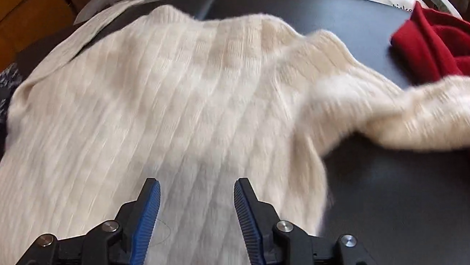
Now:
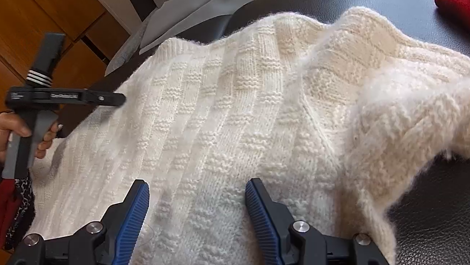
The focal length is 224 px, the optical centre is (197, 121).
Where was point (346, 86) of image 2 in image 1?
[304, 81]
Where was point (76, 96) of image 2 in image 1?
moved
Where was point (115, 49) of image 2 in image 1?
out of view
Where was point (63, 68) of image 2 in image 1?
[30, 8]
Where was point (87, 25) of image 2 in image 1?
out of view
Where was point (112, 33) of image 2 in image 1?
out of view
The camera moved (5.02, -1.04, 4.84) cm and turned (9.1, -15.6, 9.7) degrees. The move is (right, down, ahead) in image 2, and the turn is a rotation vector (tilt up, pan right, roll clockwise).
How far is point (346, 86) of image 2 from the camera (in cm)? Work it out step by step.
In image 1: (304, 81)
Lens distortion: too large to triangulate
Estimated depth ≈ 11.3 cm
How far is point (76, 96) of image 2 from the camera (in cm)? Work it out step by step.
In image 1: it moved, so can't triangulate
Estimated depth ≈ 26.5 cm
